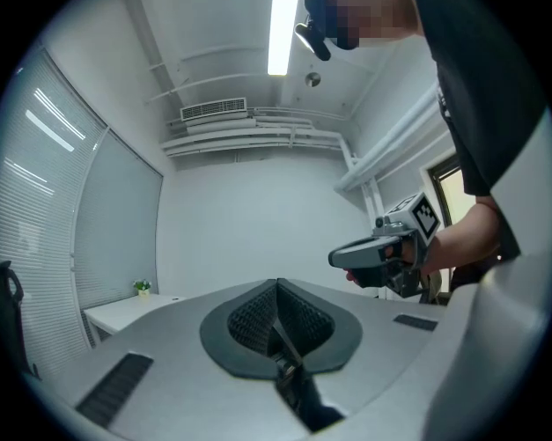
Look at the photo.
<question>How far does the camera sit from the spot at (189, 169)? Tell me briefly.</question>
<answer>Seen from the camera, the spot at (189, 169) lies at a depth of 6.3 feet.</answer>
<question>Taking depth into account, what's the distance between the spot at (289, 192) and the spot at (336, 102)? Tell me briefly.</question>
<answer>The distance from the spot at (289, 192) to the spot at (336, 102) is 6.1 feet.</answer>
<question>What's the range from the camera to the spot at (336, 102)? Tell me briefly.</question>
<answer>Looking through the camera, the spot at (336, 102) is about 5.6 feet away.</answer>
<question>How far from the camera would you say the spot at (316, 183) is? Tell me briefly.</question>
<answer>From the lens, the spot at (316, 183) is about 6.7 feet away.</answer>
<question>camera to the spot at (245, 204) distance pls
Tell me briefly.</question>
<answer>In camera coordinates, the spot at (245, 204) has a depth of 6.1 feet.</answer>
